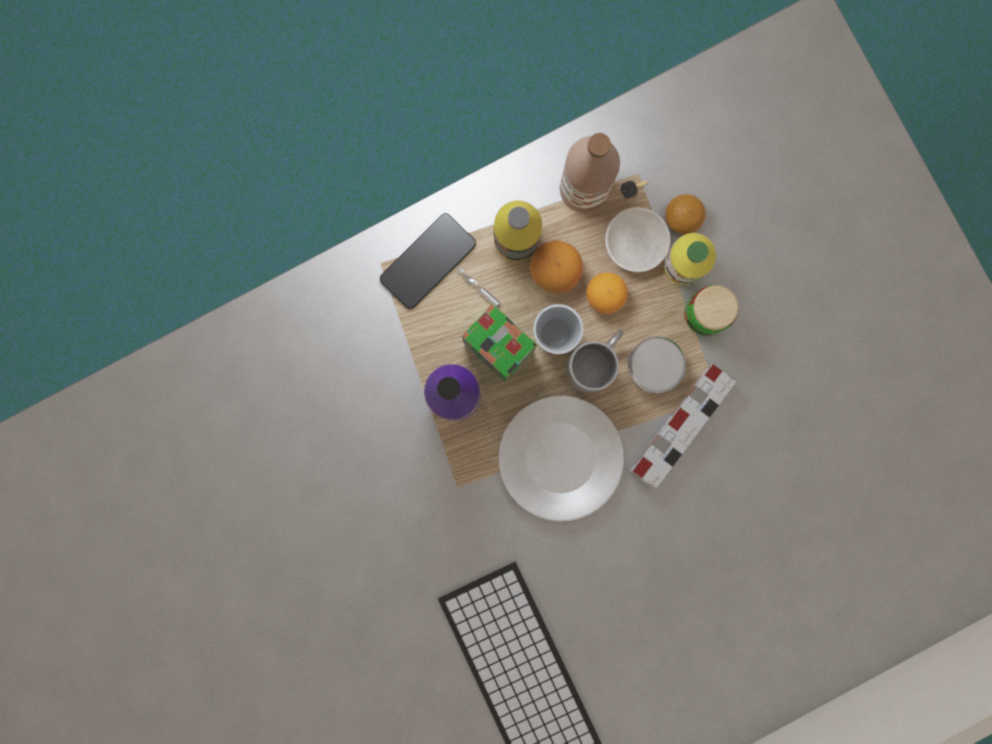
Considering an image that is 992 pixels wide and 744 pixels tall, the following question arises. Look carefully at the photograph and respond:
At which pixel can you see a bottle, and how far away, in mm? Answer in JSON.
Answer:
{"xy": [689, 259], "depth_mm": 1875}

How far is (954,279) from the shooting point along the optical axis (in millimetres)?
2004

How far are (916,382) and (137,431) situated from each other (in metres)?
1.19

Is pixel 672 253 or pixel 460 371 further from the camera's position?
pixel 672 253

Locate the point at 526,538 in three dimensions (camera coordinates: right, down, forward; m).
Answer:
(0.046, 0.252, 1.983)

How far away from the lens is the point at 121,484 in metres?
1.99

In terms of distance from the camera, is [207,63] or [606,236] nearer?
[606,236]

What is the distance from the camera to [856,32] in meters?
2.82

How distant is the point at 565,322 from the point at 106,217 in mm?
1263

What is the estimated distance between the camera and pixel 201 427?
1992mm

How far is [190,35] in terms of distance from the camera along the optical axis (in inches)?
111.09

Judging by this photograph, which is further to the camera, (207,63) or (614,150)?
(207,63)

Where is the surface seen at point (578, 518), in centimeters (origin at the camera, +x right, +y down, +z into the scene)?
(12.3, 21.9, 196.1)

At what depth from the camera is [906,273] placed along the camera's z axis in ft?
6.58

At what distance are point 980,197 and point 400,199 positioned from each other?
1239mm

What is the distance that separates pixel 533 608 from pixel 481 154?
3.873ft

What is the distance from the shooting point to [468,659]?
77.14 inches

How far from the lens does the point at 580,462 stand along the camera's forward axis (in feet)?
6.51

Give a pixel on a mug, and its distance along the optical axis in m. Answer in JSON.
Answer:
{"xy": [593, 365], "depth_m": 1.992}
